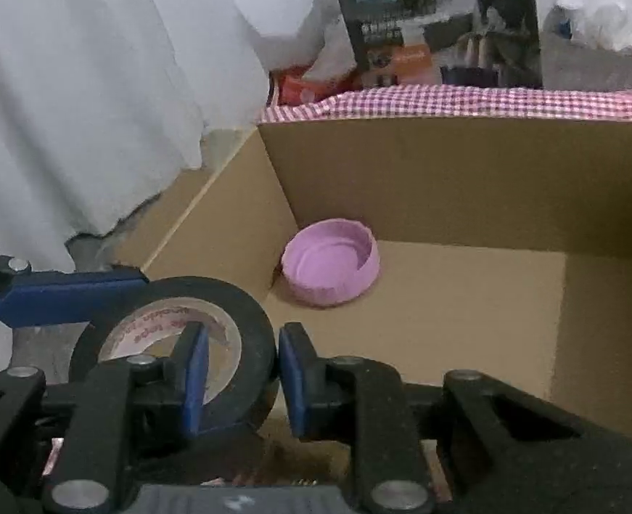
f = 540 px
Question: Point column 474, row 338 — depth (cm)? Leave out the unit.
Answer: 35.7

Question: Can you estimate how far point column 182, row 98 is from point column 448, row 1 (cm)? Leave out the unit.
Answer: 83.7

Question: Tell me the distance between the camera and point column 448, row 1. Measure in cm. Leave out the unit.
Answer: 105.7

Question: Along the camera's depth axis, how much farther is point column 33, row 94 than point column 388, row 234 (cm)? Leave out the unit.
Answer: 67.9

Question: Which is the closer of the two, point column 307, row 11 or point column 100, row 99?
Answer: point column 100, row 99

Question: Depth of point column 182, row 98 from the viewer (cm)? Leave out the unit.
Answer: 152.6

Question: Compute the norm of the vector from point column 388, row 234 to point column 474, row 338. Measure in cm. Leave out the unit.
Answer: 11.3

